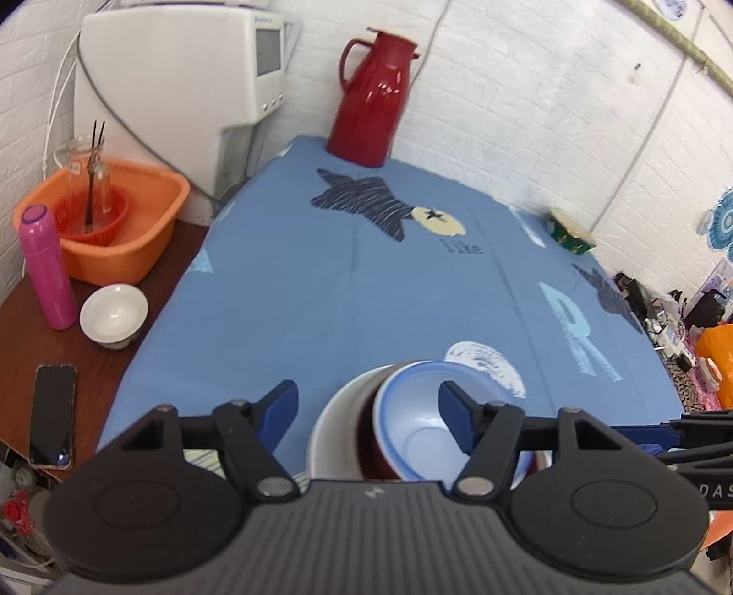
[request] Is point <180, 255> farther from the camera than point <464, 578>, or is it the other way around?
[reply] point <180, 255>
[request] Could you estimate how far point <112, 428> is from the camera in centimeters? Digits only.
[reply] 17.8
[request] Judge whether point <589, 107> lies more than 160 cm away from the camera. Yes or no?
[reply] No
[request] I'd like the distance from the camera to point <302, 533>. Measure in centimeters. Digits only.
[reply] 4.6
